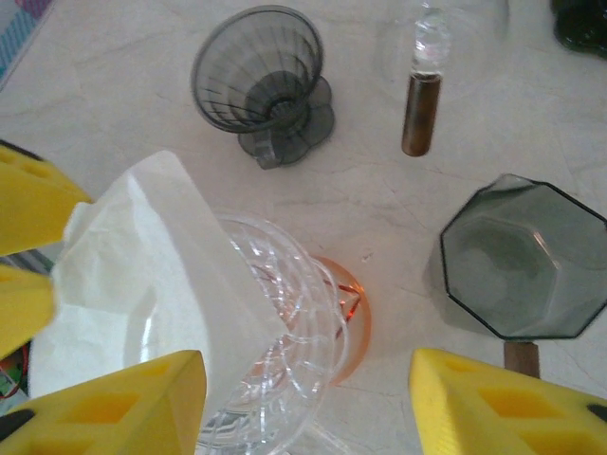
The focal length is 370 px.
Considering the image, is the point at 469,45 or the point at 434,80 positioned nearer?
the point at 434,80

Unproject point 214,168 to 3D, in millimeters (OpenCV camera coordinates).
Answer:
(-82, -59, 363)

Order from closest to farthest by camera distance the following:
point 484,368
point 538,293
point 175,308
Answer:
point 484,368 < point 175,308 < point 538,293

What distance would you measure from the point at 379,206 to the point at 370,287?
6.8cm

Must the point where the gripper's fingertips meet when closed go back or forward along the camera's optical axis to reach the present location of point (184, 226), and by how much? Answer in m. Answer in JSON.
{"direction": "forward", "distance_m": 0.039}

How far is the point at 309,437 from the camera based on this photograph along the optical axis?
0.941 ft

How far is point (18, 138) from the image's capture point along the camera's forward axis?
450 millimetres

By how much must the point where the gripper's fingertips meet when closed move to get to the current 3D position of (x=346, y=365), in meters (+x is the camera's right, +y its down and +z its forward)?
(0.036, 0.072, 0.198)

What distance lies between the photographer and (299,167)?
339mm

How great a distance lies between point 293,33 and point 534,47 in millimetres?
199

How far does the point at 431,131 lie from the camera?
261mm

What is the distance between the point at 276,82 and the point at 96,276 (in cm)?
25.2

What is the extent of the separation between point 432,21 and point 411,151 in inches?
3.35

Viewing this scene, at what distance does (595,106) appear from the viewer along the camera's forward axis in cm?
28.2

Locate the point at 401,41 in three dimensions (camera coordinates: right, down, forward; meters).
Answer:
(0.094, -0.171, 0.338)

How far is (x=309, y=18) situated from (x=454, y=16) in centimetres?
13.7

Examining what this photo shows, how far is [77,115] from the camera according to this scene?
0.431 m

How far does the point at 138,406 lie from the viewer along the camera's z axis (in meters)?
0.065

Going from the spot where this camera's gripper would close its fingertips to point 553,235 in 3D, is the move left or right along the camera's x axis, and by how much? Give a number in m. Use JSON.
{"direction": "right", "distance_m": 0.127}

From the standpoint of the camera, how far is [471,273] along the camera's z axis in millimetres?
281

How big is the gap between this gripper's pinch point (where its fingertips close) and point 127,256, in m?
0.077

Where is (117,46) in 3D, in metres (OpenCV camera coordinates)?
(-0.216, -0.216, 0.437)

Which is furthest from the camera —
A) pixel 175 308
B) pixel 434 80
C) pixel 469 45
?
pixel 469 45

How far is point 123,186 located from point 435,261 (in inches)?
9.19

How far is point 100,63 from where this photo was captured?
44.0 centimetres

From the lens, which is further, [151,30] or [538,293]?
[151,30]
